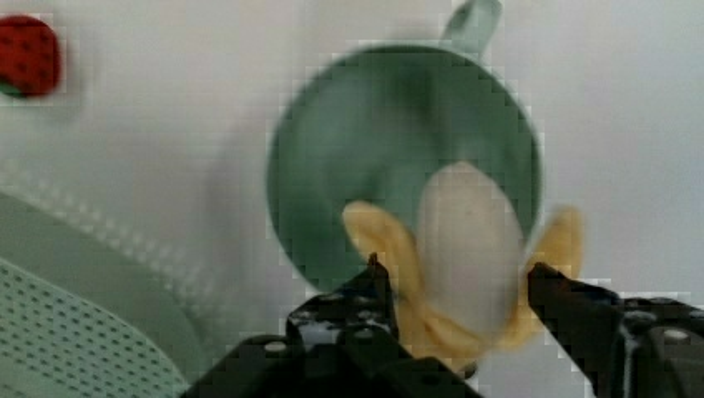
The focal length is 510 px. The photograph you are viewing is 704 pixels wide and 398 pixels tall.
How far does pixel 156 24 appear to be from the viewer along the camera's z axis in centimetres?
28.2

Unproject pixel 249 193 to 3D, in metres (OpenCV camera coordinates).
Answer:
(-0.061, 0.000, 0.283)

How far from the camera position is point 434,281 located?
0.169 m

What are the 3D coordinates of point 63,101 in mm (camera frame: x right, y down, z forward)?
(-164, -51, 286)

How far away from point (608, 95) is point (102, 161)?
0.917 ft

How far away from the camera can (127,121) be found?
11.24 inches

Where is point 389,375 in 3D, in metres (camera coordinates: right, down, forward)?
(0.005, 0.031, 0.086)

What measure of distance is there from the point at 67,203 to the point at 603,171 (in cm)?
29.5

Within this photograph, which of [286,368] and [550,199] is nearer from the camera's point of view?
[286,368]

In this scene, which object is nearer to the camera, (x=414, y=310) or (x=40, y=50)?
(x=414, y=310)

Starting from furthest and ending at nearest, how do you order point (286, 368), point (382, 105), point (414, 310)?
point (382, 105), point (414, 310), point (286, 368)

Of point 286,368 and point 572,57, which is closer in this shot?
point 286,368

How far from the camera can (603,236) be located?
27.3cm

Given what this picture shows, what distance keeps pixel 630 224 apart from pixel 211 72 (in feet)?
0.790

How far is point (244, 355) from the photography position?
102 millimetres

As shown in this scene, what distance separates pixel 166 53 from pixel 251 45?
0.155 ft

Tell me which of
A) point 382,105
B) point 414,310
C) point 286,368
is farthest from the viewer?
point 382,105

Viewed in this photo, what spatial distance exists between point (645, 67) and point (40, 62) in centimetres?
31.9

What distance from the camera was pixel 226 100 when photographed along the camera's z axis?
284 millimetres

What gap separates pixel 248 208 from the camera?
28.3 cm

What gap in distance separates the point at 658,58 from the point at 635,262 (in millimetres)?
110

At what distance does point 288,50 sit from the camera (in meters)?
0.280

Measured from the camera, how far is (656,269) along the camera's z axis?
0.892 ft
